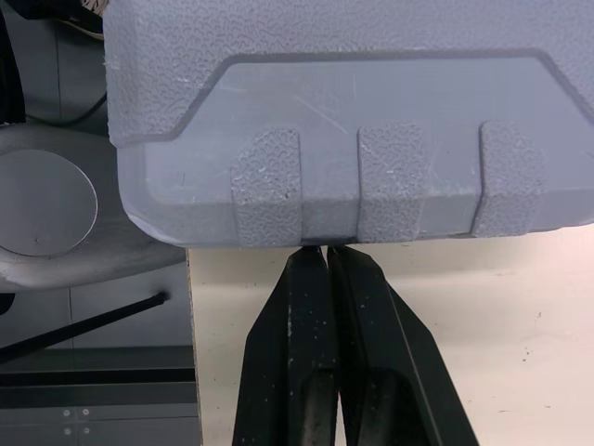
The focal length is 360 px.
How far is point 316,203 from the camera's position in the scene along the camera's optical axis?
72 mm

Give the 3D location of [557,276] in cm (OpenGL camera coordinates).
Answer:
(8.8, -1.7, -12.2)

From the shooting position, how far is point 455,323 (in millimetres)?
121

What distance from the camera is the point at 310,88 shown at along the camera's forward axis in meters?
0.073

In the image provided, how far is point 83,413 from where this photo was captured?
0.708 metres

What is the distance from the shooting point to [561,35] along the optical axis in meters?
0.076

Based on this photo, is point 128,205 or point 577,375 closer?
point 128,205

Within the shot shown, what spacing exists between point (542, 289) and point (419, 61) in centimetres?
9.3

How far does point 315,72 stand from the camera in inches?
2.90

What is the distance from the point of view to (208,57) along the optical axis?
0.238 feet

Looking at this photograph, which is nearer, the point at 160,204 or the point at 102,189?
the point at 160,204

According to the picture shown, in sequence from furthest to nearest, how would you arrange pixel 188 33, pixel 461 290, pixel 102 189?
1. pixel 102 189
2. pixel 461 290
3. pixel 188 33

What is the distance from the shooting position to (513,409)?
123 millimetres

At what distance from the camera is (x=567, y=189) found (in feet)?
0.250

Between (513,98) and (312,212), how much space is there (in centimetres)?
4.9

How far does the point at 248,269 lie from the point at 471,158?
0.239 ft

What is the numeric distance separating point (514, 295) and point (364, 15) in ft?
0.332

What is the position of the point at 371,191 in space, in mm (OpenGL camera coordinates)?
(15, 7, -72)

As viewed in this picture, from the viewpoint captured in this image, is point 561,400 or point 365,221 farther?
point 561,400

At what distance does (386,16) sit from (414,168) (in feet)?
0.105

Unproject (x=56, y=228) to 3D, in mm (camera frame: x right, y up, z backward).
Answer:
(-130, -2, -193)

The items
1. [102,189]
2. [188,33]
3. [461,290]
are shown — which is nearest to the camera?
[188,33]
